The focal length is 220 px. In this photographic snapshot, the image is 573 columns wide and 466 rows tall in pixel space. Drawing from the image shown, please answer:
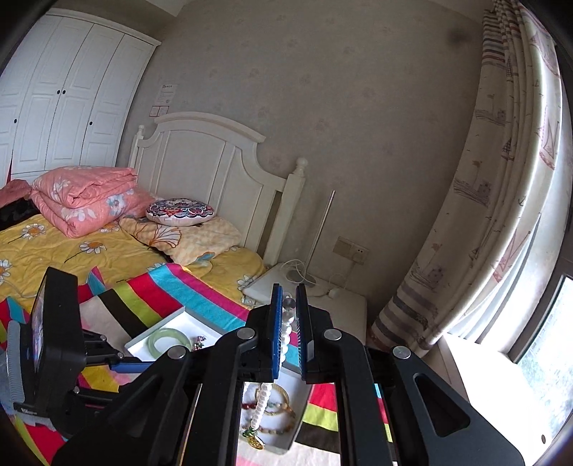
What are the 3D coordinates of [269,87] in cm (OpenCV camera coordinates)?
(-10.9, -89.0, 108.9)

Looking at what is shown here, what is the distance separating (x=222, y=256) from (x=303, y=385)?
819 mm

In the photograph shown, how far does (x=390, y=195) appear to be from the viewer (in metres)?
0.995

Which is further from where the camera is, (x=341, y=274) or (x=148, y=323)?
(x=341, y=274)

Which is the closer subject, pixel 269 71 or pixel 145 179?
pixel 269 71

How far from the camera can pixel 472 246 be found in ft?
1.810

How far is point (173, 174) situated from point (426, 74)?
1.741m

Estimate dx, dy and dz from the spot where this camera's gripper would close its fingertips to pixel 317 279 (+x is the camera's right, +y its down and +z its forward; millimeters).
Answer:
(150, 182, 1009)

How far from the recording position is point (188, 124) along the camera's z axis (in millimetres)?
1244

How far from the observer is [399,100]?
88.4cm

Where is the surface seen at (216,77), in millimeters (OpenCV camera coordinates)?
(-499, -1118, 1185)

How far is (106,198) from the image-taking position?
33.12 inches

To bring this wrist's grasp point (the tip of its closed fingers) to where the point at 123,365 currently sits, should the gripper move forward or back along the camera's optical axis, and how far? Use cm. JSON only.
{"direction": "forward", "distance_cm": 1.9}

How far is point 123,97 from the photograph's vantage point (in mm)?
1351

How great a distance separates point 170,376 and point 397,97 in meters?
1.293

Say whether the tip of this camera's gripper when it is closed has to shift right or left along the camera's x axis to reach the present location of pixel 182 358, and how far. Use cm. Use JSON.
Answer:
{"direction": "left", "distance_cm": 3.7}

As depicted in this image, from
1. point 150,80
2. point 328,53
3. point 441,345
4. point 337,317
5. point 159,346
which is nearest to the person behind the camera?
point 159,346

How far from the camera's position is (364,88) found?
36.64 inches

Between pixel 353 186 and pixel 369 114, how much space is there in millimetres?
398

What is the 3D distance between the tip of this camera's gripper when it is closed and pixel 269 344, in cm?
5.7

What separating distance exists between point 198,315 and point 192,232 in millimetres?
658

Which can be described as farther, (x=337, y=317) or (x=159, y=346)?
(x=337, y=317)

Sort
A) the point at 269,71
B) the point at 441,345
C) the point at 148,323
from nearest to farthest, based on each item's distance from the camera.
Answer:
1. the point at 148,323
2. the point at 441,345
3. the point at 269,71

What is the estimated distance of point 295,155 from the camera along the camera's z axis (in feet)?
3.657

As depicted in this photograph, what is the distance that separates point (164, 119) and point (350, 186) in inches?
55.62

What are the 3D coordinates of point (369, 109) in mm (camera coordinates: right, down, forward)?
(422, -663, 948)

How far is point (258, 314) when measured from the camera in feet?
0.304
